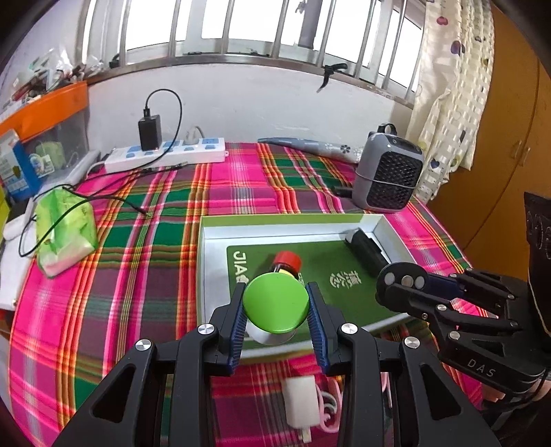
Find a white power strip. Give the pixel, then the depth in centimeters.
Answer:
(168, 157), 34.0 centimeters

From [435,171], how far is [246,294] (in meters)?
1.022

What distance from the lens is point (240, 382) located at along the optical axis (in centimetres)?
13.8

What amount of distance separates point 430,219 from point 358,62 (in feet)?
1.740

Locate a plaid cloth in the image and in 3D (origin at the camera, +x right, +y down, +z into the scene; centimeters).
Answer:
(138, 258), at (-15.4, 2.7, 20.2)

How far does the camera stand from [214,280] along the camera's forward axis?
0.658ft

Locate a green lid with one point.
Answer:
(276, 303)

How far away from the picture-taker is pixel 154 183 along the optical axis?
1.004ft

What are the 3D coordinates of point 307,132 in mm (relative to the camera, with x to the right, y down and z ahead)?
(103, -318, 607)

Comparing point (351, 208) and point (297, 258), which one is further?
point (351, 208)

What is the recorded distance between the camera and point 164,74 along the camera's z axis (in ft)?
1.207

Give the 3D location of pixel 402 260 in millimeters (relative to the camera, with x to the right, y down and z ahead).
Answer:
(163, 33, 234)

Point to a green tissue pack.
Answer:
[65, 227]

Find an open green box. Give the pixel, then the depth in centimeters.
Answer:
[286,220], 24.1 centimeters

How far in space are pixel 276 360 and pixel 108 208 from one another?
1.000ft

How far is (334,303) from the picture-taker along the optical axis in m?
0.202

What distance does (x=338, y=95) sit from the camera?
537 millimetres

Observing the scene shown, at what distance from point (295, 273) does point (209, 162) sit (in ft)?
0.940

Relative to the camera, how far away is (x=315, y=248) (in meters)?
0.253

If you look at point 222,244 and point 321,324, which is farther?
point 222,244

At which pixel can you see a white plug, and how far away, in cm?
(301,402), 10.8 cm

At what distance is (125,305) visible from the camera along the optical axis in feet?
0.532

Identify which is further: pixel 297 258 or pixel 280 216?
pixel 280 216
